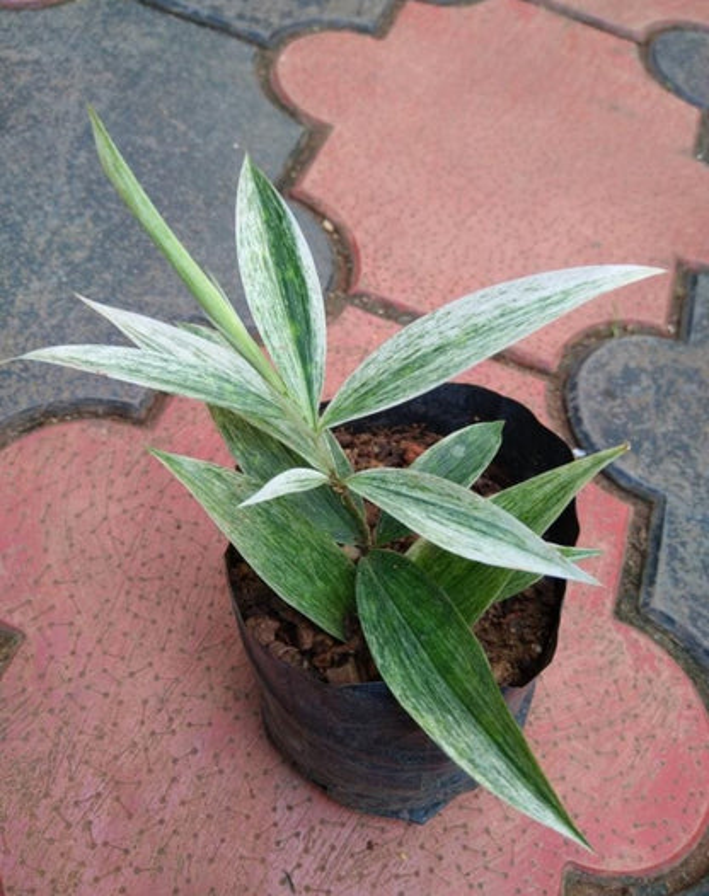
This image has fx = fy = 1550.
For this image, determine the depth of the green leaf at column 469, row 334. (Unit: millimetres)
516 mm
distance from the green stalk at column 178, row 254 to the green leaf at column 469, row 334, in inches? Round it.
4 in
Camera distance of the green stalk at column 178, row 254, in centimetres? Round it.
47 cm
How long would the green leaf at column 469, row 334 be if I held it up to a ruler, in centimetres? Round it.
12 cm
